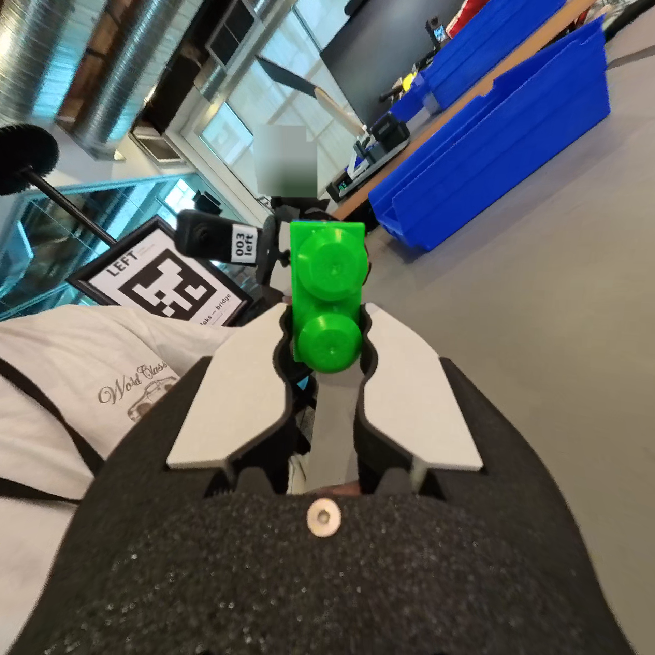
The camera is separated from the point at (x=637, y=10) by 71.6 cm.
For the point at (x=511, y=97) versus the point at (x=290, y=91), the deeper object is the point at (x=290, y=91).
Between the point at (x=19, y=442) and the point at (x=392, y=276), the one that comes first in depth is the point at (x=19, y=442).
